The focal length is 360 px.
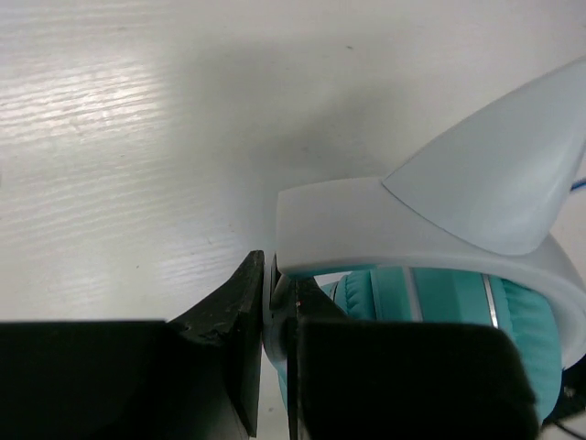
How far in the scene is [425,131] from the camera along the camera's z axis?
0.841 feet

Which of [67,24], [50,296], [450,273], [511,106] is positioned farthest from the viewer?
[50,296]

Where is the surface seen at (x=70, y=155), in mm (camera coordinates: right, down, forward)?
(-125, -38, 199)

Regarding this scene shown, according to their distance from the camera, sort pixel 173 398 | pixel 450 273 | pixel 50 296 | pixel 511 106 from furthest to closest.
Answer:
1. pixel 50 296
2. pixel 450 273
3. pixel 511 106
4. pixel 173 398

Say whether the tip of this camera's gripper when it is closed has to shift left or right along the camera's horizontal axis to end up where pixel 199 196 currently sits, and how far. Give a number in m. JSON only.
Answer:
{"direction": "left", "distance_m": 0.053}

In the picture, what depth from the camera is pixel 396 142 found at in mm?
253

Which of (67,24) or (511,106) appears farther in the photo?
(67,24)

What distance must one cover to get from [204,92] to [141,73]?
3.5 cm

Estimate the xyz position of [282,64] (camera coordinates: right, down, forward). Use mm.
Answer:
(-6, -95, 215)

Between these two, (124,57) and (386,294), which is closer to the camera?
(386,294)

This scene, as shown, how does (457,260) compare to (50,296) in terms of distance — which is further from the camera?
(50,296)

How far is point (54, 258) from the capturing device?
21.4cm

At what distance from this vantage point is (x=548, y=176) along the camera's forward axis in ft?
0.272

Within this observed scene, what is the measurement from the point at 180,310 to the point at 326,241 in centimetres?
18.3

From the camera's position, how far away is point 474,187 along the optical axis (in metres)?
0.088

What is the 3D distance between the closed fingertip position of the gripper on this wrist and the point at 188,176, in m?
0.103

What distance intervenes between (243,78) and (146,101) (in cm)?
5.6

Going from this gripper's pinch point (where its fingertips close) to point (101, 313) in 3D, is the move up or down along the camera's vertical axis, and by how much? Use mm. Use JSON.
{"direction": "down", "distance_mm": 42}

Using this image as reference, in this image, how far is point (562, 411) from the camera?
410 millimetres

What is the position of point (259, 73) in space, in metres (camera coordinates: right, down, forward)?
(-0.020, -0.089, 0.213)

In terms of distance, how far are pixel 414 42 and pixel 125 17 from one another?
17.4 centimetres

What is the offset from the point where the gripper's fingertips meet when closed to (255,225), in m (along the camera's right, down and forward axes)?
(-0.020, -0.015, 0.094)

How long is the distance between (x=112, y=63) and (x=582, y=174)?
0.377m

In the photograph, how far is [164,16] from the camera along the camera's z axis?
19.0 centimetres

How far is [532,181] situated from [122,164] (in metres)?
0.201

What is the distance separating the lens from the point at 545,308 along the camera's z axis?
4.00 inches

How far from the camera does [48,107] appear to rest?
18.9cm
